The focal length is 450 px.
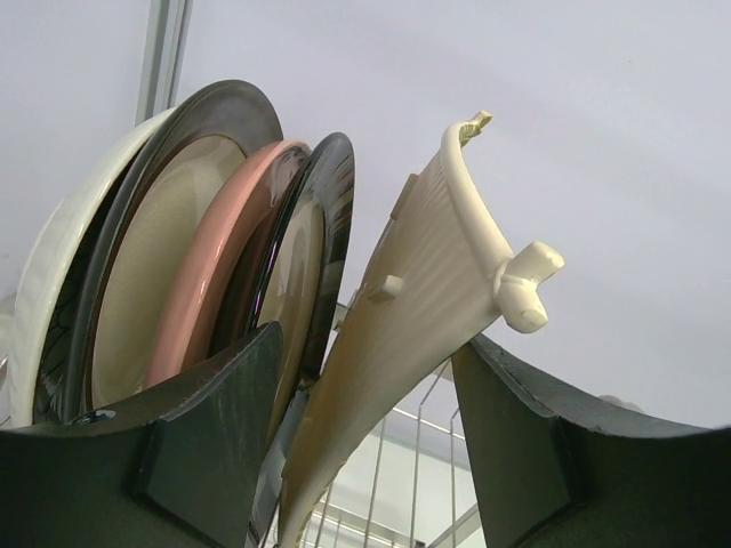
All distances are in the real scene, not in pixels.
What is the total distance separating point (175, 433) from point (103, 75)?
0.53 meters

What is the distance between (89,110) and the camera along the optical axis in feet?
1.58

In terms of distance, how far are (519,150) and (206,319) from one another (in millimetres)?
462

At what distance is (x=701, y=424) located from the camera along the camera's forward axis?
2.291ft

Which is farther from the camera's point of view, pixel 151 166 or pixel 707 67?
pixel 707 67

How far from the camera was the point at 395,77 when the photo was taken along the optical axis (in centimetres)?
49.5

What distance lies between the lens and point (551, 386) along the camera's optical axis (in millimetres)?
91

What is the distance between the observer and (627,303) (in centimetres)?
60.3

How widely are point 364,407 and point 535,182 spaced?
466mm

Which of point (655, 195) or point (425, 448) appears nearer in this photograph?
point (655, 195)

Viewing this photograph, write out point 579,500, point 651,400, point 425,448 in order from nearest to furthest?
point 579,500 < point 651,400 < point 425,448

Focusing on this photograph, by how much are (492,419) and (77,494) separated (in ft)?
0.26

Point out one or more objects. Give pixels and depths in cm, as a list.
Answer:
- woven plate (423,285): 14.9 cm

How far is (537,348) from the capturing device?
659 millimetres

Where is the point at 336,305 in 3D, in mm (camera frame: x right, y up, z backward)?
(-25, -19, -352)

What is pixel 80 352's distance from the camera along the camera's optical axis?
0.457ft

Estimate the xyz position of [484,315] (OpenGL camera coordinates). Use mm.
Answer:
(29, -9, -113)

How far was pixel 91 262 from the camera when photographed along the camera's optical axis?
140 mm
